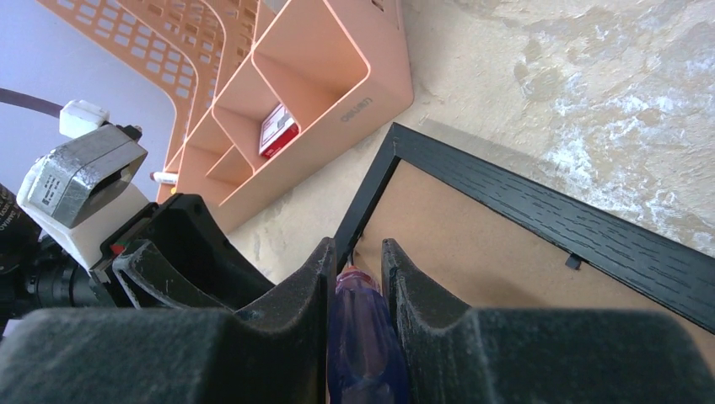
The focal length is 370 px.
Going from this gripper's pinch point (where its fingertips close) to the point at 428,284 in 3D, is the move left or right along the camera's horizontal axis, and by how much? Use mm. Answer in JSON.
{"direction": "right", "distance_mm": 18}

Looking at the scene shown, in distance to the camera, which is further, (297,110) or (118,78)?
(118,78)

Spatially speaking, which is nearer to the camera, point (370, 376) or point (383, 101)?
point (370, 376)

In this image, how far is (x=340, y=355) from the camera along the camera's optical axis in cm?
9.7

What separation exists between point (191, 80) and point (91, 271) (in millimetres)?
402

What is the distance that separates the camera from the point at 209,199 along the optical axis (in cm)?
38.8

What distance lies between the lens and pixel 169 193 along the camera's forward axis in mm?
438

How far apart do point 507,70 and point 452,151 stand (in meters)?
0.061

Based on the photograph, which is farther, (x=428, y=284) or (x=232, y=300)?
(x=232, y=300)

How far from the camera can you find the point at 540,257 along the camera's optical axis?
14.4cm

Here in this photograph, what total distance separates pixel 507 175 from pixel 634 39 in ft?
0.265

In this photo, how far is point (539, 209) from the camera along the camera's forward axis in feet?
0.475

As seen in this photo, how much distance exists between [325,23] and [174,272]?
196mm

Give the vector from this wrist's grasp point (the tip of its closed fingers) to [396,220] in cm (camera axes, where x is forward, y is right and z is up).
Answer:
(6.3, 2.0, 0.8)

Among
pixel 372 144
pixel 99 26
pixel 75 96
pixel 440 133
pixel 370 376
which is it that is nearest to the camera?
pixel 370 376

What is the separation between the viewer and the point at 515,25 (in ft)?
0.685

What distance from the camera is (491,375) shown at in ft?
0.117

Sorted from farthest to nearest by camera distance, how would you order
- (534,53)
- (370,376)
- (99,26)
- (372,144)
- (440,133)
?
(99,26) → (372,144) → (440,133) → (534,53) → (370,376)

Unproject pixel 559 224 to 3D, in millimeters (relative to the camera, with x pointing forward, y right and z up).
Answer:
(137, 73, -6)

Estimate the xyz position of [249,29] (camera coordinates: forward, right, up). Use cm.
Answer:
(40.6, -12.8, 20.1)

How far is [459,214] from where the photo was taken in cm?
18.0

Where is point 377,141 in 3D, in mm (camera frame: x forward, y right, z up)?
(280, 10, 51)

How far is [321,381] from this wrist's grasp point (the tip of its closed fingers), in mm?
60

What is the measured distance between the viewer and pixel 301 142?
0.295 meters

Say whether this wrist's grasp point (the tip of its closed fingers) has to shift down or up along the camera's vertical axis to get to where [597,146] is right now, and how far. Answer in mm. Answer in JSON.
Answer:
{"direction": "up", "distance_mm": 42}

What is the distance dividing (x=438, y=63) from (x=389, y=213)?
0.113 meters

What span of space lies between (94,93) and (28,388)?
2.116ft
